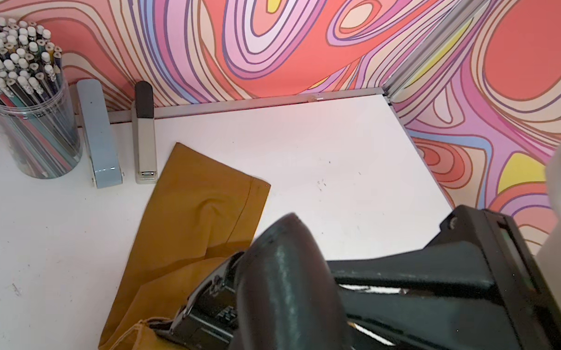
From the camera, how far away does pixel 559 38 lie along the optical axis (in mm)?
604

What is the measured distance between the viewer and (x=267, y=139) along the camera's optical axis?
62.0 cm

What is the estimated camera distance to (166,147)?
1.701 ft

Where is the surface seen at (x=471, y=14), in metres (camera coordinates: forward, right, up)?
(0.710, 0.410, 0.327)

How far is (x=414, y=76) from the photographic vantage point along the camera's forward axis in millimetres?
840

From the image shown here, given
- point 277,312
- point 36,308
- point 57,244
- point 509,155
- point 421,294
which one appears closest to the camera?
point 277,312

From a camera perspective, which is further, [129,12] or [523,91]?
[523,91]

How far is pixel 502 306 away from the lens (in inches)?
4.82

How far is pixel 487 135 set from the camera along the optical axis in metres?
0.73

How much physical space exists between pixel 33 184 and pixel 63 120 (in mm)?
114

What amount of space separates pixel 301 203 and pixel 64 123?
39.3cm

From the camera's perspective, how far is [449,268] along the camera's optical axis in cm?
13.4

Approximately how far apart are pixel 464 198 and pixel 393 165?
203mm

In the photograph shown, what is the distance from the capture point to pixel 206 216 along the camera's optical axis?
48.8cm

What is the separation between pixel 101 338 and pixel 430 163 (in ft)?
2.64

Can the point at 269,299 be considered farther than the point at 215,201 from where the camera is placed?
No

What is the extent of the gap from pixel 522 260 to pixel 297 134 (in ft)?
1.75

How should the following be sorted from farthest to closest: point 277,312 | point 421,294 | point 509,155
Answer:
1. point 509,155
2. point 421,294
3. point 277,312

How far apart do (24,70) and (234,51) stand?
1.096 ft

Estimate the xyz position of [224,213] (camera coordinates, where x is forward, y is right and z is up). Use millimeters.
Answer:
(506, -95, -60)

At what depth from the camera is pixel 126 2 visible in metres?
0.39

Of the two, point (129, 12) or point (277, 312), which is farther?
point (129, 12)

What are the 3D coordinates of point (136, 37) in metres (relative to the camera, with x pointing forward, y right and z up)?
(0.436, -0.212, 0.189)
